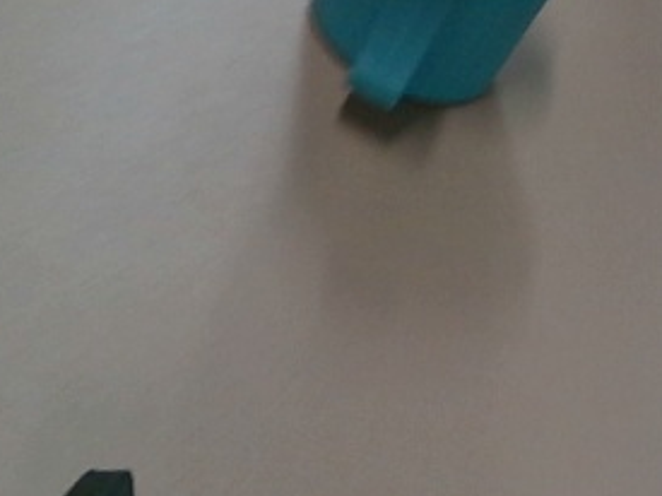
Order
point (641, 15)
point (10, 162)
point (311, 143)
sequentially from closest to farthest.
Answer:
point (10, 162) → point (311, 143) → point (641, 15)

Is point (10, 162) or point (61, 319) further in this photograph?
point (10, 162)

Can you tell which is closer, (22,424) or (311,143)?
(22,424)

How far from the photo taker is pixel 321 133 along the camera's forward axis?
0.299 meters

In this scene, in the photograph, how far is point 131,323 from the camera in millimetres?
234

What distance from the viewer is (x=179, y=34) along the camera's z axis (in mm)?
302

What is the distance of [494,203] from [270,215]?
3.17 inches

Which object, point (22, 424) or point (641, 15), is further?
point (641, 15)

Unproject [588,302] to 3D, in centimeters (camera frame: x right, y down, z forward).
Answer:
(8.3, 1.7, 29.5)

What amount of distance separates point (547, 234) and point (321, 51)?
10.0 cm

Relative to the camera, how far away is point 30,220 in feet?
0.794

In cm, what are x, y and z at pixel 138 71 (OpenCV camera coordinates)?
(-5.7, -5.3, 28.6)

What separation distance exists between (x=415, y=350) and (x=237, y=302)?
0.050m

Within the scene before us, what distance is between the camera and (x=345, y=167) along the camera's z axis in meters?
0.293

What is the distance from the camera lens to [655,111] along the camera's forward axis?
381 mm

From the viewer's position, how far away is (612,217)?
32.6cm

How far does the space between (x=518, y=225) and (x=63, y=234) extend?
0.141m

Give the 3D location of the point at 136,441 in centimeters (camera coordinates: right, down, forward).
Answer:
(-4.1, 4.1, 21.7)

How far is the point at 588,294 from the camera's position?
296mm

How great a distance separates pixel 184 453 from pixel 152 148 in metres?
0.091

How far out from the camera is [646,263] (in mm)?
316

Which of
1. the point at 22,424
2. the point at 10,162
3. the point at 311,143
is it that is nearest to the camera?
the point at 22,424

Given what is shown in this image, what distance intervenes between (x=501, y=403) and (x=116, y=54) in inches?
6.00
